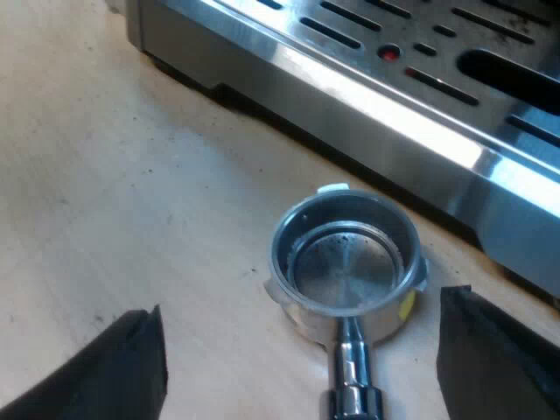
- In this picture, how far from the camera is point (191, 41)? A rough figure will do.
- Approx. 28 centimetres.
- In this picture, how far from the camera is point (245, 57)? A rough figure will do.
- Approx. 26 centimetres.
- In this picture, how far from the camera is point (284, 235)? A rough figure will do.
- Approx. 22 centimetres.
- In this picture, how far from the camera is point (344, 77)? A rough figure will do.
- Approx. 24 centimetres.
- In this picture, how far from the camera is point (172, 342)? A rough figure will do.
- Approx. 23 centimetres.
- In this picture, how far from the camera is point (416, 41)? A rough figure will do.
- Approx. 24 centimetres.
